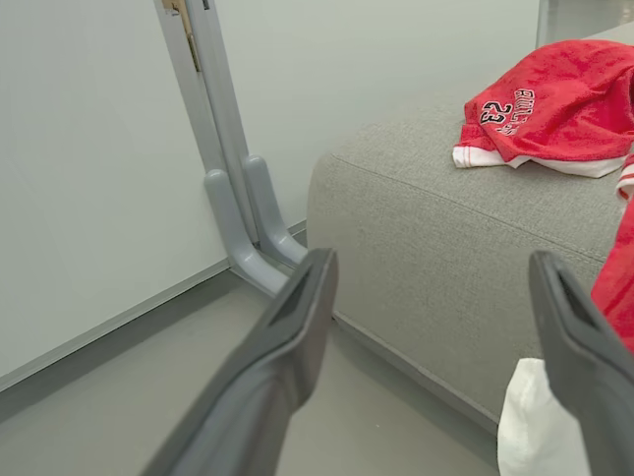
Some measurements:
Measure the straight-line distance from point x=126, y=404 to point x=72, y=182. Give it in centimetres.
about 31.3 centimetres
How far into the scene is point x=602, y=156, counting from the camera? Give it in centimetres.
about 37.6 centimetres
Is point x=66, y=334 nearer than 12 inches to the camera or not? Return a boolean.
false
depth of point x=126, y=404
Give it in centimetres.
about 73.3 centimetres
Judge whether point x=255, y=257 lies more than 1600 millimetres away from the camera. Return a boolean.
false
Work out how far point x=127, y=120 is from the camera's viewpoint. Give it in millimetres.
about 701 millimetres
